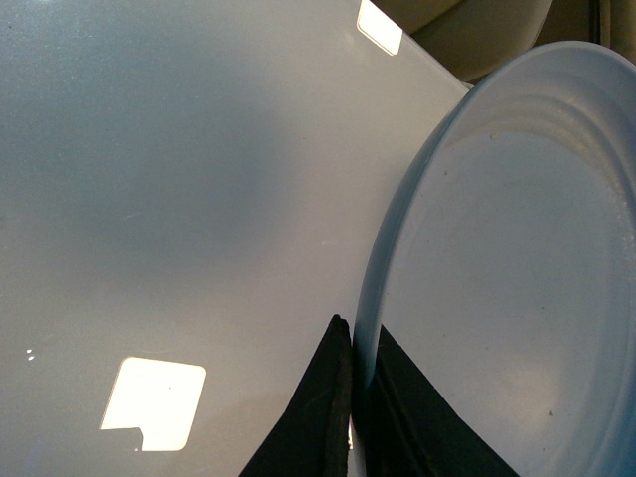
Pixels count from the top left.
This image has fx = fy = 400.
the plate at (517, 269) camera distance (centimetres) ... 14.5
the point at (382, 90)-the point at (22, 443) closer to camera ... point at (22, 443)
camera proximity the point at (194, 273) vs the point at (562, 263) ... point at (562, 263)
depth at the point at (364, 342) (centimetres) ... 8.6
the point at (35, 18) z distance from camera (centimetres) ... 27.6
